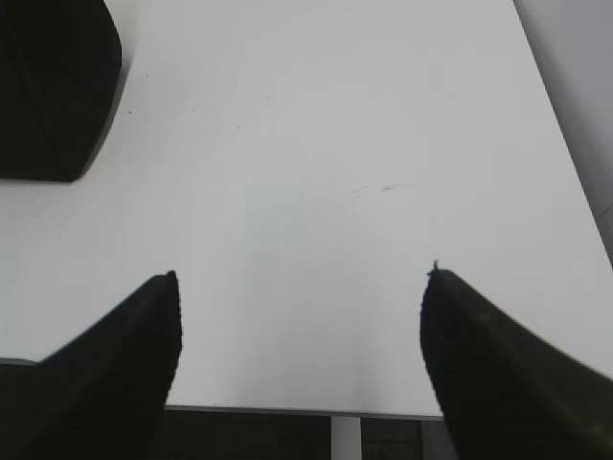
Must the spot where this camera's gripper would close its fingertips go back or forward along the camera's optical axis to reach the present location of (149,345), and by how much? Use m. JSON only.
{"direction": "back", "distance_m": 0.023}

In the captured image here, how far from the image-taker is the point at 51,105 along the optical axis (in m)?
0.324

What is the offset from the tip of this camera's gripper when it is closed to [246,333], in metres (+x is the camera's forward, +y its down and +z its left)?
(0.202, 0.057, 0.041)

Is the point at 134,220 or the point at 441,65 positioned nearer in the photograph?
the point at 134,220

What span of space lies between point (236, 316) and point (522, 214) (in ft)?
0.820

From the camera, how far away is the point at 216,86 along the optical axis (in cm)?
43.8

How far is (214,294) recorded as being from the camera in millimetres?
334

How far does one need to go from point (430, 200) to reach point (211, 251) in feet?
0.604

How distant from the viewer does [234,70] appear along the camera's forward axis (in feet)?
1.477

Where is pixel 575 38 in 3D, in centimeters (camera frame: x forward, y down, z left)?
(50.3, -18.4, -28.3)

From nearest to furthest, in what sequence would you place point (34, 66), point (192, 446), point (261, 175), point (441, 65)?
point (34, 66)
point (261, 175)
point (441, 65)
point (192, 446)

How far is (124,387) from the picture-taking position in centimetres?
8.6

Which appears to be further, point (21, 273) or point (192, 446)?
point (192, 446)

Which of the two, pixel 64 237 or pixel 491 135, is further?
pixel 491 135

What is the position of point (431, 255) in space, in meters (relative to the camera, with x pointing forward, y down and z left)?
(0.368, 0.033, -0.096)

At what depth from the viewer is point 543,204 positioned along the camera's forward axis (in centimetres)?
40.4

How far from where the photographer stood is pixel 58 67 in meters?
0.330

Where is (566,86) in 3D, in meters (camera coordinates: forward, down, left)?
(0.494, -0.131, -0.269)

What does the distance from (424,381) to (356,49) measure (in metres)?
0.325

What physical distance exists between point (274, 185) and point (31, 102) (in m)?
0.177

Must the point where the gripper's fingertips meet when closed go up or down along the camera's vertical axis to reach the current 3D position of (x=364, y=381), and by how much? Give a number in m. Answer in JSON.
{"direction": "down", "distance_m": 0.088}

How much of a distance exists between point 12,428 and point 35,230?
0.327 metres

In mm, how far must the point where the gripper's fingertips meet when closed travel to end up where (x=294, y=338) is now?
213

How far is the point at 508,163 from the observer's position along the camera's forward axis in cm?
42.2

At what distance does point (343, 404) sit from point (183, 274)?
0.142 meters

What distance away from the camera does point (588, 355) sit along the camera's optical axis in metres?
0.341

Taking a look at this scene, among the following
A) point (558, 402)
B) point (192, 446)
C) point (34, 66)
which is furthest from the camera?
point (192, 446)
